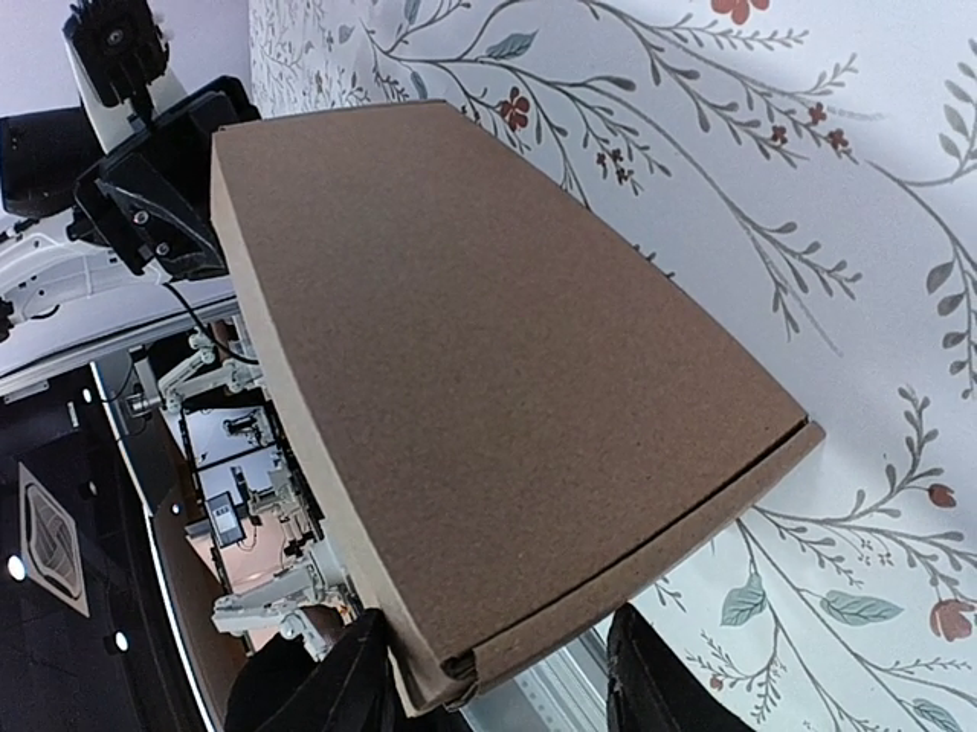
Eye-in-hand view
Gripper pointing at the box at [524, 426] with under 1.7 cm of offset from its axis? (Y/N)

N

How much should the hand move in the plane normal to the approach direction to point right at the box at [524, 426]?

right by 5 mm, then up by 38 mm

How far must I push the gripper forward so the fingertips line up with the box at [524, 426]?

16 mm

